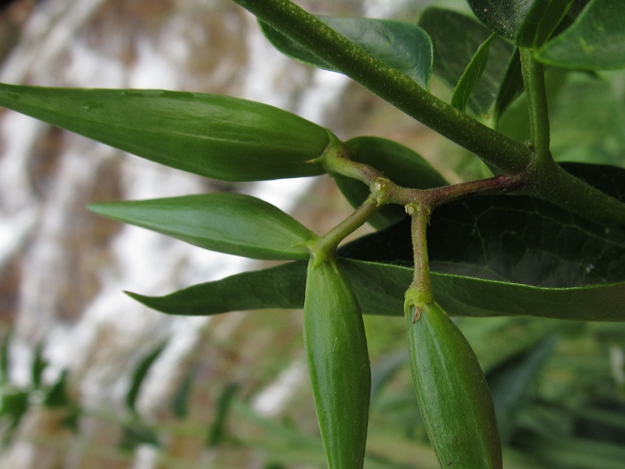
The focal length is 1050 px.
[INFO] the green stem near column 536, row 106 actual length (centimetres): 2
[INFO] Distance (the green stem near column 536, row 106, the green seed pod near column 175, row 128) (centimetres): 6
